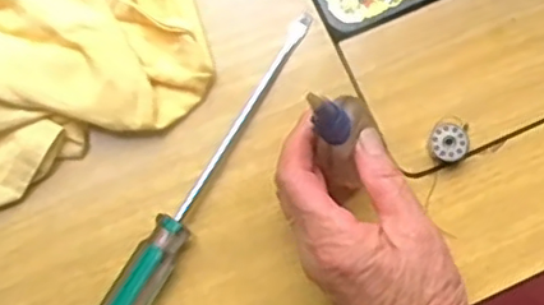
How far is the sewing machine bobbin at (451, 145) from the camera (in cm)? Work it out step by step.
Opposite edges: (448, 121), (448, 164)
Actual size ~ 2.6 cm
Size in the image = 164 - 121 = 43 px
Focal length ~ 750 px
Depth = focal length * actual size / size in the image = 750 * 2.6 / 43 = 45.3 cm
